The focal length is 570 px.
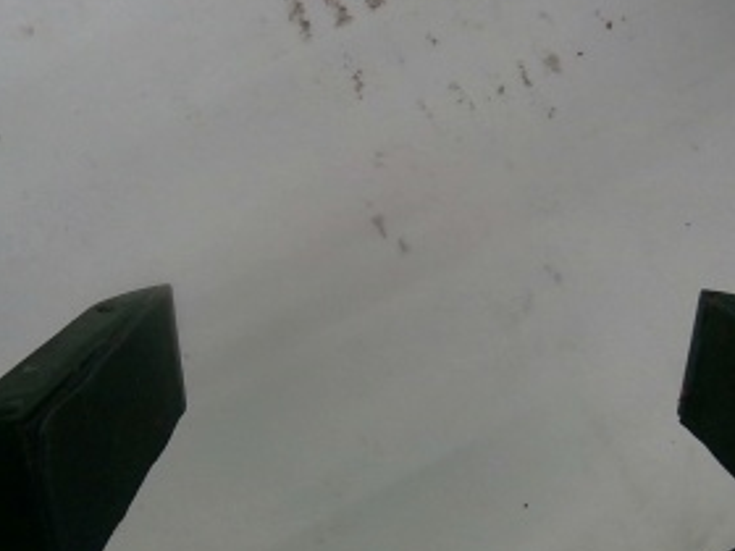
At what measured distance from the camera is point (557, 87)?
184mm

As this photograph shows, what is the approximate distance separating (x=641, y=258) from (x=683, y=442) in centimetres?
6.8

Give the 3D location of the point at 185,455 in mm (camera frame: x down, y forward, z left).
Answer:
(58, 185, 59)

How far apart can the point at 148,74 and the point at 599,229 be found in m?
0.152

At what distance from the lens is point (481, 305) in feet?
0.618

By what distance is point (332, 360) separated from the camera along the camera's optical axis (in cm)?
18.6

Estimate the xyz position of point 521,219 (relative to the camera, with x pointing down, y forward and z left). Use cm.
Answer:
(-1.9, 18.7, -5.0)

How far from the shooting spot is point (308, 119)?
178 mm

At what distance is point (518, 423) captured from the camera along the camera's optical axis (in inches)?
7.60

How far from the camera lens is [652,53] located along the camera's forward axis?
0.186m

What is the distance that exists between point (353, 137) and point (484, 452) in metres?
0.113

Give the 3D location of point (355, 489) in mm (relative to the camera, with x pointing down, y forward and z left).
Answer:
(72, 190, 4)

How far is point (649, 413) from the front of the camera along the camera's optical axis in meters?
0.197

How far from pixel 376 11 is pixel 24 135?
114 millimetres

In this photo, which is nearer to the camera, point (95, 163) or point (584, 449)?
point (95, 163)

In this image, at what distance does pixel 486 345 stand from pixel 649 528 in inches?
3.59

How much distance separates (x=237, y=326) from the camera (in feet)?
0.598

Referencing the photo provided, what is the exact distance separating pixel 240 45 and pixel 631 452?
0.188 metres

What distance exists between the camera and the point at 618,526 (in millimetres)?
200
